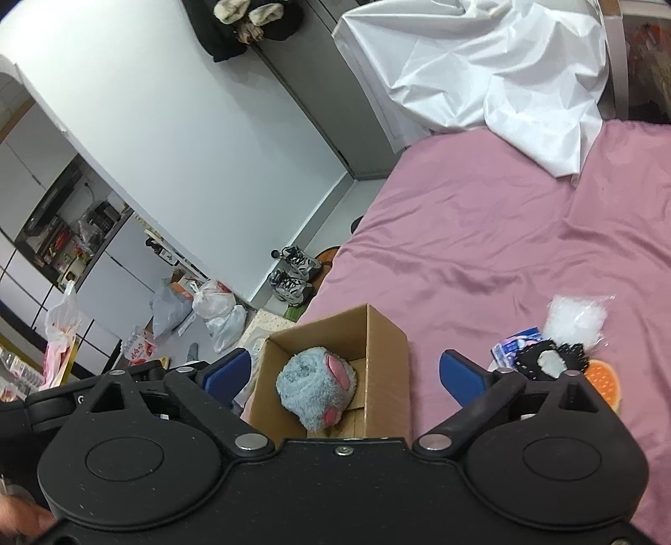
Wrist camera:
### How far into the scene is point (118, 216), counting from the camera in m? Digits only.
2.00

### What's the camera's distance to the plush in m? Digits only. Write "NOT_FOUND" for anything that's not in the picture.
0.31

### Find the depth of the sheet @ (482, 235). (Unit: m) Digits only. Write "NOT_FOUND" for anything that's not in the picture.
0.39

